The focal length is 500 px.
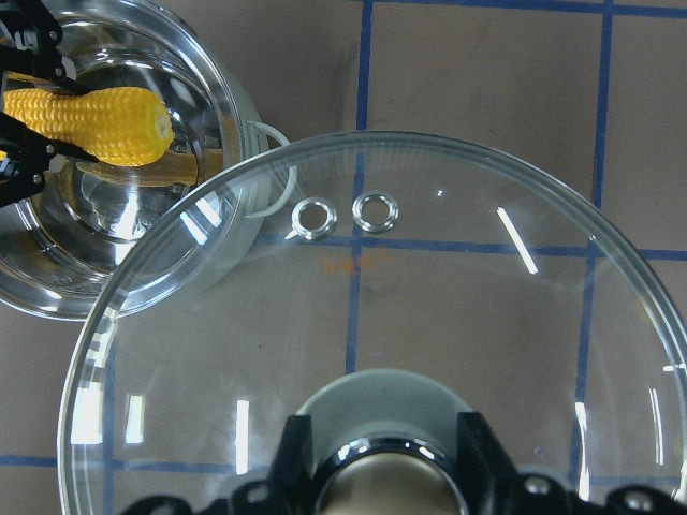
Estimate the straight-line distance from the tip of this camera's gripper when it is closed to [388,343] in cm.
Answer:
31.9

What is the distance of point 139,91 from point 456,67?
30.0 cm

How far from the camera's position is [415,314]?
0.481 m

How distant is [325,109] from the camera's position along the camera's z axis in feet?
1.582

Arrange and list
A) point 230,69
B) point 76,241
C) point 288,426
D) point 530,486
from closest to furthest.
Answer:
point 530,486 < point 288,426 < point 76,241 < point 230,69

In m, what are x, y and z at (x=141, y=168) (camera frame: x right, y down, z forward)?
(-0.179, -0.073, 0.424)

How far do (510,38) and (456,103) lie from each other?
0.081 metres

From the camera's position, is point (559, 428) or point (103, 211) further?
point (559, 428)

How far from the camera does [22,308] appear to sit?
361 mm

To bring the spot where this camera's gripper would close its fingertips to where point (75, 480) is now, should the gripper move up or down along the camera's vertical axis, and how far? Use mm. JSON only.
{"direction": "down", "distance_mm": 28}

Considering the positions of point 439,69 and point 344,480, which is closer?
point 344,480

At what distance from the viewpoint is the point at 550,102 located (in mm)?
484

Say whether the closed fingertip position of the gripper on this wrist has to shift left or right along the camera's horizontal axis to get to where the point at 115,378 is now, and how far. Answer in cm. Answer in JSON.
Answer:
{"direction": "left", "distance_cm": 10.9}

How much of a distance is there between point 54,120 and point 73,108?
0.047 ft

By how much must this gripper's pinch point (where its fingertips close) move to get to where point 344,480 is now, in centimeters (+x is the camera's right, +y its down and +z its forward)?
(-1.2, -0.1, -3.0)

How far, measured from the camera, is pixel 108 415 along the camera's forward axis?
20.6 centimetres

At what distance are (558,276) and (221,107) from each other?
0.311 m

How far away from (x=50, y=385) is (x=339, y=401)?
0.466 meters

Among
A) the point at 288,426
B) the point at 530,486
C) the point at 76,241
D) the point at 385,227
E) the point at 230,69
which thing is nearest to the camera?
the point at 530,486

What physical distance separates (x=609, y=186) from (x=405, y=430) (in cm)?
44.1

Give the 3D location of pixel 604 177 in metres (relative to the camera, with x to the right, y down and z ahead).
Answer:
(0.252, -0.076, 0.490)

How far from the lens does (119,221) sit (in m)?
0.448

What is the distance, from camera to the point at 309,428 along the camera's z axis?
0.481 ft

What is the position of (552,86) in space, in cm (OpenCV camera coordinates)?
(19.7, -16.4, 48.3)

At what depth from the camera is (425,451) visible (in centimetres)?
13.3

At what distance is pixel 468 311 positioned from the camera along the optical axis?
48.2 centimetres
